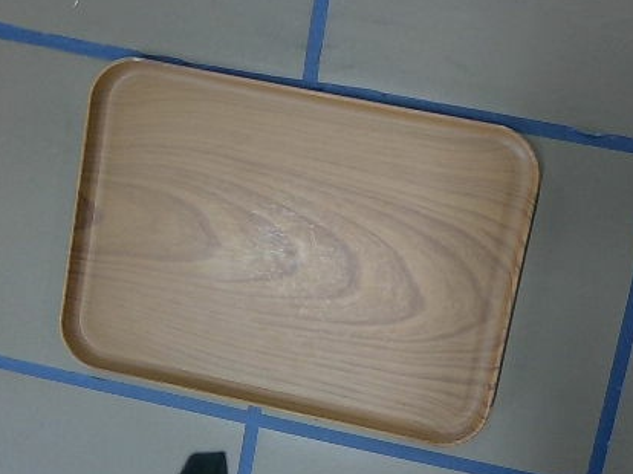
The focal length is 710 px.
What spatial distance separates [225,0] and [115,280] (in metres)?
0.212

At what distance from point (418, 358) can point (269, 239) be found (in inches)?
5.21

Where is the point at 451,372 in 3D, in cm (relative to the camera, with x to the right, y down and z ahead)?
(9.4, 9.4, 48.8)

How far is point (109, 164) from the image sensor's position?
1.681ft

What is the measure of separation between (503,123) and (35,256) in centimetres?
34.7

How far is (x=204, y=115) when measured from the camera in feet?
1.622

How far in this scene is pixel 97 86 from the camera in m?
0.503

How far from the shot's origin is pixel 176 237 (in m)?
0.511

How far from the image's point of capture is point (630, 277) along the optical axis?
1.497ft

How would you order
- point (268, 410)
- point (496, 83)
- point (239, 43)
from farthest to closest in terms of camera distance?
point (268, 410) > point (239, 43) > point (496, 83)

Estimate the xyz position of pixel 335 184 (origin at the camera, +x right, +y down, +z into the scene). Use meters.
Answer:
(0.013, -0.036, 0.484)

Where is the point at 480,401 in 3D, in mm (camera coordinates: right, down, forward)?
(114, 114, 486)

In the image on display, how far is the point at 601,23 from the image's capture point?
0.435 m

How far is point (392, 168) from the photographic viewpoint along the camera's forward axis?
0.475 metres

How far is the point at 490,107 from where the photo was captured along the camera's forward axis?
1.500 feet

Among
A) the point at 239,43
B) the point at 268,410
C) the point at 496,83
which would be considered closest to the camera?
the point at 496,83

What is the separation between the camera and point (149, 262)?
0.518 metres

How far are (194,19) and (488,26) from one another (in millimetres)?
198

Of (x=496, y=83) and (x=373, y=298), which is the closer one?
(x=496, y=83)

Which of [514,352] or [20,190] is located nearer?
[514,352]

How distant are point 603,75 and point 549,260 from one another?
0.127 m

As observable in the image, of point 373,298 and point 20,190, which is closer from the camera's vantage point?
point 373,298

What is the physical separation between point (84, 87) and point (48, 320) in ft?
0.564
